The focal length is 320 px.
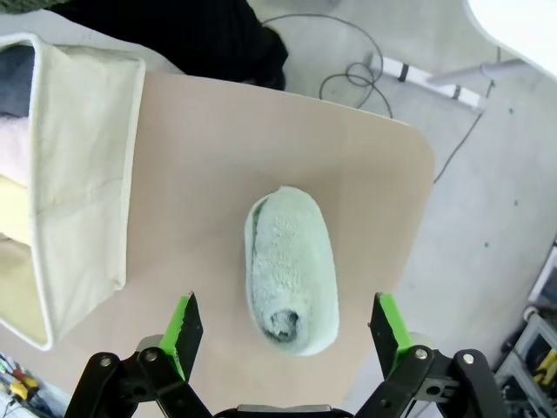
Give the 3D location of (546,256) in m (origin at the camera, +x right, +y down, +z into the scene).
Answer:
(1.385, 0.207, 1.206)

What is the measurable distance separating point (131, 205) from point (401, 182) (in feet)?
0.936

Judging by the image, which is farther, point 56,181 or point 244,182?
point 244,182

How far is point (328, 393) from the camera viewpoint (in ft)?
1.269

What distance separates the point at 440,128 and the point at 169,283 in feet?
3.764

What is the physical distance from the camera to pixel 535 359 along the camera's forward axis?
3.677 ft

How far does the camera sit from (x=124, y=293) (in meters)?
0.363

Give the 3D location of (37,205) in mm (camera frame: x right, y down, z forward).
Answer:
(-176, -8, 184)

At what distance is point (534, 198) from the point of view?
1.132 meters

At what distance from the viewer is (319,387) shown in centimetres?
38.4

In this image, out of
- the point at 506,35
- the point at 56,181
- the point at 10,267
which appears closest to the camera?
the point at 56,181

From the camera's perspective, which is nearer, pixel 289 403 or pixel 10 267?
pixel 10 267

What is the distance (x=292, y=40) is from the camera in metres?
1.047

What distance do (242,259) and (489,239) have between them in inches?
52.21

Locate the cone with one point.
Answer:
[290,273]

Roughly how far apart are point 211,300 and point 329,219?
164 millimetres

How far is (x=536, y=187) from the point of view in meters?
1.116

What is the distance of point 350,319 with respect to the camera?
0.345 meters
